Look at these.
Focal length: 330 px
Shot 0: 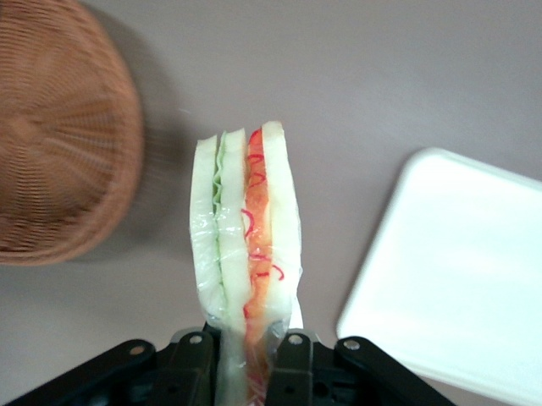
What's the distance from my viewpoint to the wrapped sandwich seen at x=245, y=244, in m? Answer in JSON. {"result_m": 0.130}
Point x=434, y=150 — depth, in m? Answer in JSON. {"result_m": 0.355}
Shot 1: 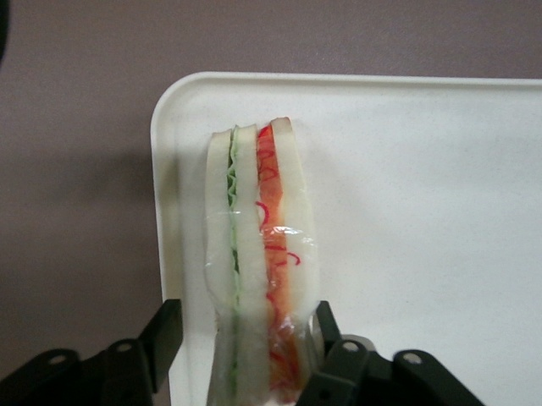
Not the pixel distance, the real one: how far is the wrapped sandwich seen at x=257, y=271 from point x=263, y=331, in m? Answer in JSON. {"result_m": 0.024}
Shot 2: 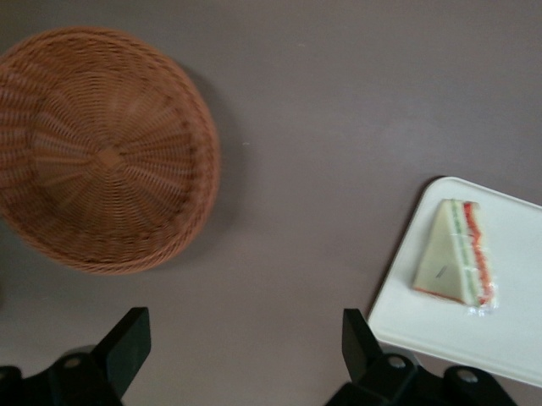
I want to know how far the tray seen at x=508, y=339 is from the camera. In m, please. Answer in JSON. {"result_m": 0.510}
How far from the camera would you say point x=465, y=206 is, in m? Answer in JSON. {"result_m": 0.451}
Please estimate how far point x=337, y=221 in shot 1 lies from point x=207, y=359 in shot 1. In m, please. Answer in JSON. {"result_m": 0.133}
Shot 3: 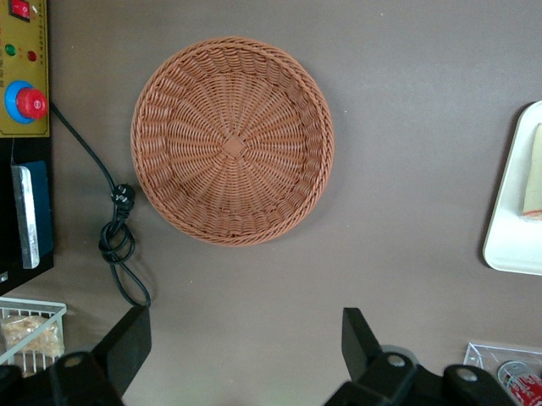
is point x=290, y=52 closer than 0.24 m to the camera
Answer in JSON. {"result": false}
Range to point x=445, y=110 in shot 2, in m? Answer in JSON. {"result_m": 0.429}
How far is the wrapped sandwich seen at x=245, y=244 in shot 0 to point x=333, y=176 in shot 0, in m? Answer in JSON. {"result_m": 0.258}
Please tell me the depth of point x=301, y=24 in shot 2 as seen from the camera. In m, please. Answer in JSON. {"result_m": 0.405}
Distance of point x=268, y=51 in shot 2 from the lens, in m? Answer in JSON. {"result_m": 0.411}
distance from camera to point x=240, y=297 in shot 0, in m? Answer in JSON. {"result_m": 0.128}
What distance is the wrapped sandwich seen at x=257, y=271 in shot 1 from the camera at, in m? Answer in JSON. {"result_m": 0.136}
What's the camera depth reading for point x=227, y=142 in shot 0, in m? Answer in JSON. {"result_m": 0.154}
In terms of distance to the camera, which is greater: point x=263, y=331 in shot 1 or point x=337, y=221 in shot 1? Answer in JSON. {"result": "point x=337, y=221 in shot 1"}
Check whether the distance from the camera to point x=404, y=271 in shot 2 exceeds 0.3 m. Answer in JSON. {"result": true}
